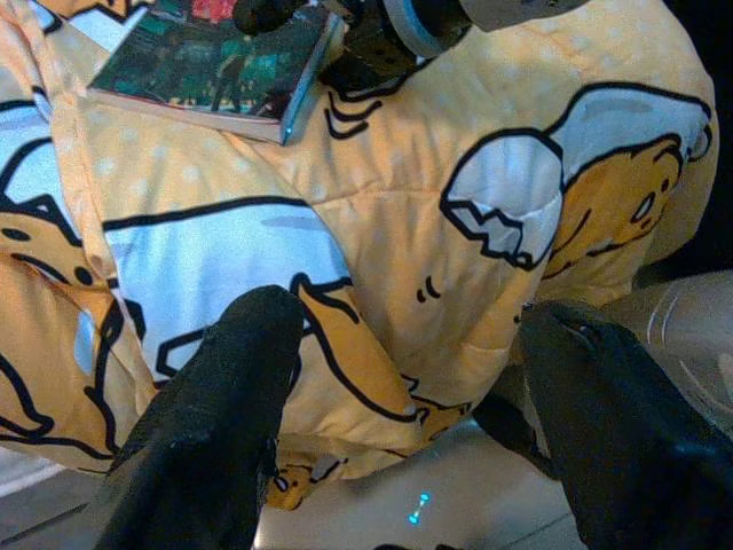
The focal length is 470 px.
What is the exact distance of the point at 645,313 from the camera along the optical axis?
0.380 m

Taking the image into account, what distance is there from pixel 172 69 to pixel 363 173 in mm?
152

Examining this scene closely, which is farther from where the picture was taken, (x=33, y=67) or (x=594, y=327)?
(x=33, y=67)

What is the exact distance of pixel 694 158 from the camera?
47.0cm

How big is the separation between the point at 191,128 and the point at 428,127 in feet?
0.530

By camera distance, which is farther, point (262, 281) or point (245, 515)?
point (262, 281)

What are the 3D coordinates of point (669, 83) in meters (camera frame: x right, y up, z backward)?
(0.239, 0.157, -0.375)

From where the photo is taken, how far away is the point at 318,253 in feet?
0.983

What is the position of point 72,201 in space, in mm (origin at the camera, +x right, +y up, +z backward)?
(-173, 45, -271)

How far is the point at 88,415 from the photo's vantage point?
0.288 meters

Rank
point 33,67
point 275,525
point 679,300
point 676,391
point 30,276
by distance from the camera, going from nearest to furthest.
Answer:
point 676,391 < point 30,276 < point 33,67 < point 679,300 < point 275,525

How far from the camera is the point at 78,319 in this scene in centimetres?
27.8

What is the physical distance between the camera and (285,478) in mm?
535

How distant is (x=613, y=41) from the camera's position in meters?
0.358

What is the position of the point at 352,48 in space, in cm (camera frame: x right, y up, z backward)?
(-1.1, 13.4, -27.3)

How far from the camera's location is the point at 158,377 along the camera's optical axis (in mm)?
278

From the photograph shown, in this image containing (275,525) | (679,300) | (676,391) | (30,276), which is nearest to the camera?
(676,391)

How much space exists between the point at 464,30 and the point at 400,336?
0.728 ft

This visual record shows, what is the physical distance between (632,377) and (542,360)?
23mm

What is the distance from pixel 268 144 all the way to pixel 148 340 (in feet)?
0.480

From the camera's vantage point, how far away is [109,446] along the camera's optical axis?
303mm

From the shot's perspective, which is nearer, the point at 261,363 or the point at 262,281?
the point at 261,363
